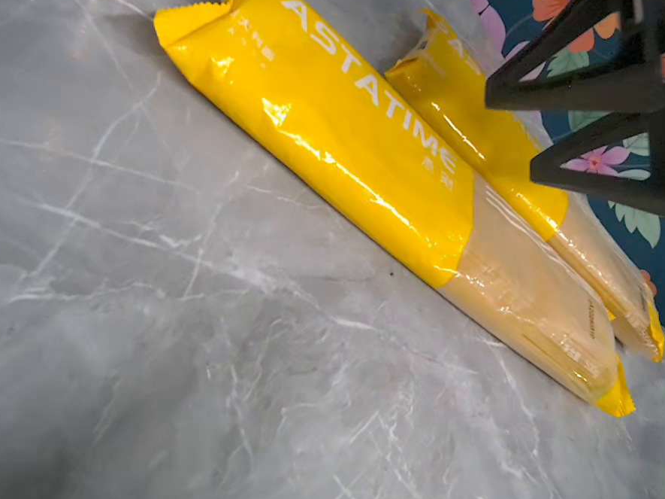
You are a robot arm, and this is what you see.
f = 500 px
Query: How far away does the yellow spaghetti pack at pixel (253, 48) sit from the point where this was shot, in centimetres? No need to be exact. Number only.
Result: 20
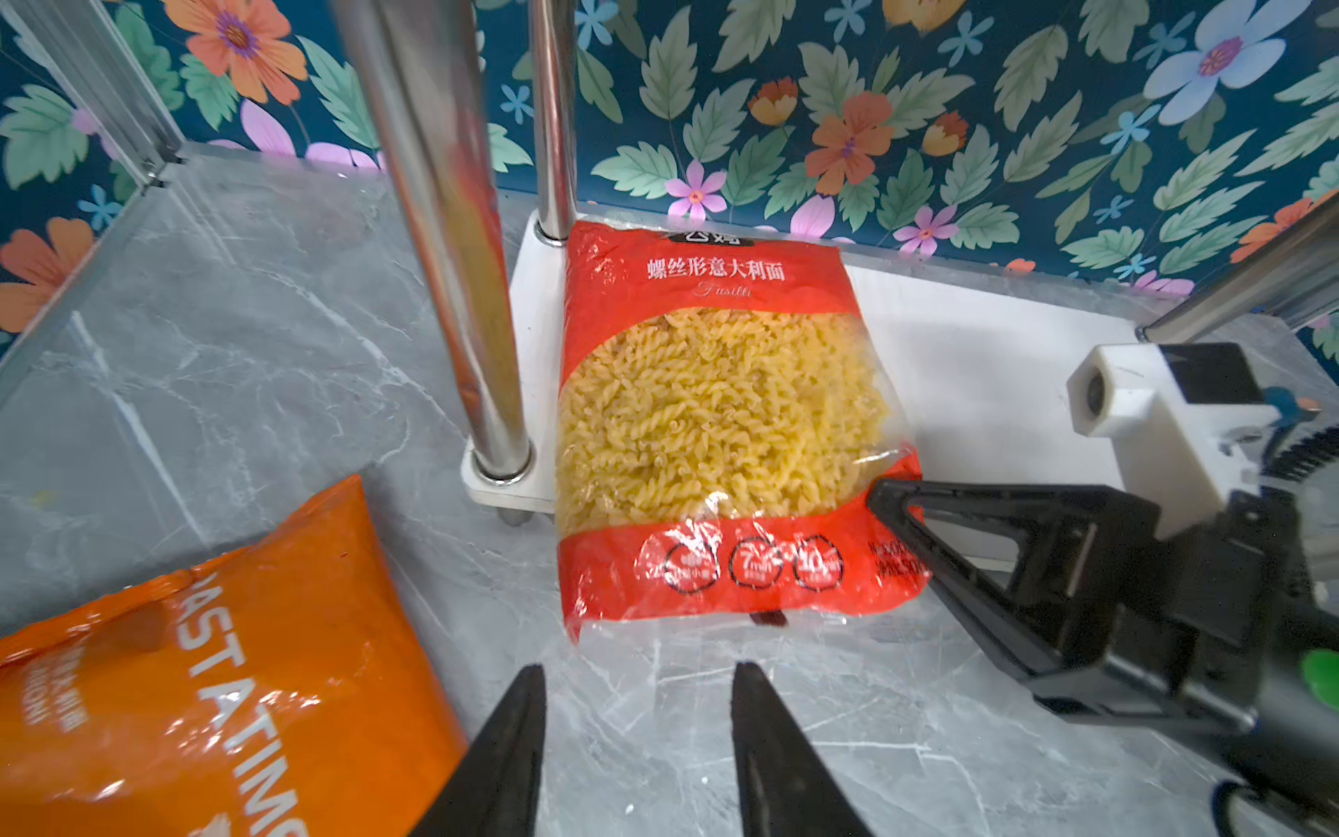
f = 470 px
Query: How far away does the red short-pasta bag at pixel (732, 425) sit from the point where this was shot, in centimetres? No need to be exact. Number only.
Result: 21
